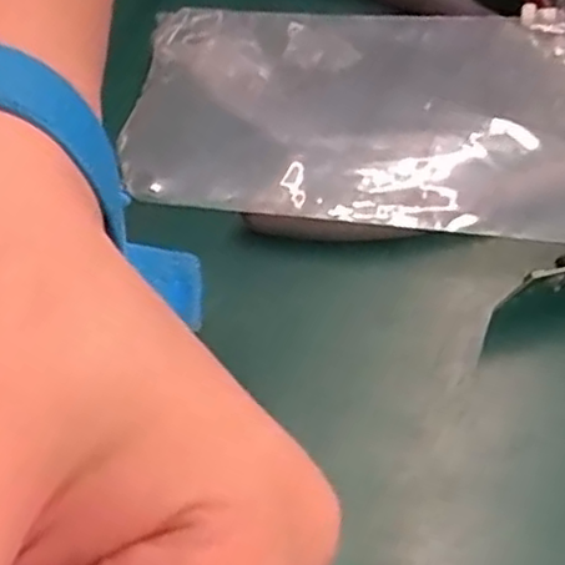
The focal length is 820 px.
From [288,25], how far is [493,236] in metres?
0.089

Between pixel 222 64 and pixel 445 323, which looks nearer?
pixel 445 323

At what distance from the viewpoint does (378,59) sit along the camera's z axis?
9.49 inches

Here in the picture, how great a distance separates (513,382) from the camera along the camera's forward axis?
8.05 inches

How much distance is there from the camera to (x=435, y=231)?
0.217 m

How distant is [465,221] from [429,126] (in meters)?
0.029

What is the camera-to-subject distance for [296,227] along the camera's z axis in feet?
0.698

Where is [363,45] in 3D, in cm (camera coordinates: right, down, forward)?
(2.3, -6.9, 24.6)

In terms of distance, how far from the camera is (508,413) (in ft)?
0.650

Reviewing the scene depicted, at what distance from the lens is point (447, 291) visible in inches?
8.54

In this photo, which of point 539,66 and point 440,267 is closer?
point 440,267

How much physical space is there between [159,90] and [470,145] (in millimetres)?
89

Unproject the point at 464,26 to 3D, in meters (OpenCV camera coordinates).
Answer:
(0.053, -0.074, 0.249)

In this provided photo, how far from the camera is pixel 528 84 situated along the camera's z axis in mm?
239

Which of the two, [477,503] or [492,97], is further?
[492,97]

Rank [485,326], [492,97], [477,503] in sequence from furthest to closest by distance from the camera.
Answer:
[492,97] > [485,326] > [477,503]

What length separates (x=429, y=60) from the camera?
0.239 metres

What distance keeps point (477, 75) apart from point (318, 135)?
0.049 m

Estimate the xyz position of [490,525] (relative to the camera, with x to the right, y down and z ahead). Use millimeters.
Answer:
(46, 53, 184)

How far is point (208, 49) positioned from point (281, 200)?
0.215 ft

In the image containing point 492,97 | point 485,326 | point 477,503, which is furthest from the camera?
point 492,97

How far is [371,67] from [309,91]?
0.019 m

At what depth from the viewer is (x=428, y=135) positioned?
0.223 m
